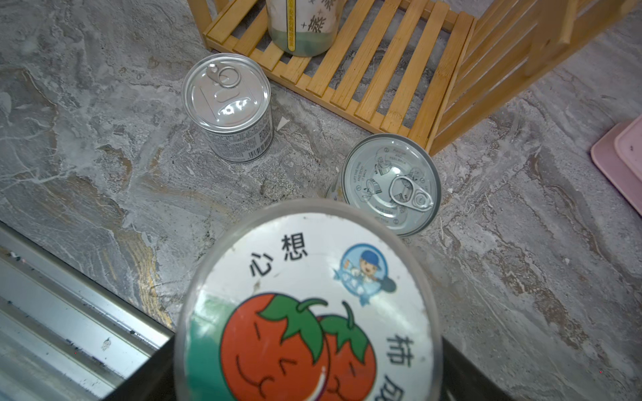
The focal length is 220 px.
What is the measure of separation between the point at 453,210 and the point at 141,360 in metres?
0.338

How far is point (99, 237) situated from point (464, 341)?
37.2 centimetres

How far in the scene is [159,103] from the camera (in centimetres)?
25.8

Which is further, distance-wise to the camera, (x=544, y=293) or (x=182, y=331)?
(x=544, y=293)

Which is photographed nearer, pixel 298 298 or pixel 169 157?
pixel 298 298

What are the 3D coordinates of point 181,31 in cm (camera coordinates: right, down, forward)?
(-16.0, -19.6, 28.4)

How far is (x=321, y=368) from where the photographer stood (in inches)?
2.69

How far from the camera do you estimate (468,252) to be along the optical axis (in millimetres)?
244

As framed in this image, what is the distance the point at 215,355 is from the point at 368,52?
309 millimetres

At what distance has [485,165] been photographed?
27.1 cm

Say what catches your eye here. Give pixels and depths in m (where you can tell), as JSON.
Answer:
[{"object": "barcode-labelled round tin can", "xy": [228, 93], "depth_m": 0.200}, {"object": "tomato-lidded clear round jar", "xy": [306, 312]}]

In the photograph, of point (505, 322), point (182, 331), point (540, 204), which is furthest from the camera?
point (540, 204)

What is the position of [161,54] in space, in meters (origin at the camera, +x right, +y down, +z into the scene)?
(-0.179, -0.163, 0.273)

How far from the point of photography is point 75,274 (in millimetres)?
209

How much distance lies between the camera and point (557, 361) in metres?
0.226

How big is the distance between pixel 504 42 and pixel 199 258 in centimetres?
33.9

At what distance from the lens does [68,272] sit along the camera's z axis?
20.9 centimetres

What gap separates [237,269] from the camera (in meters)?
0.076
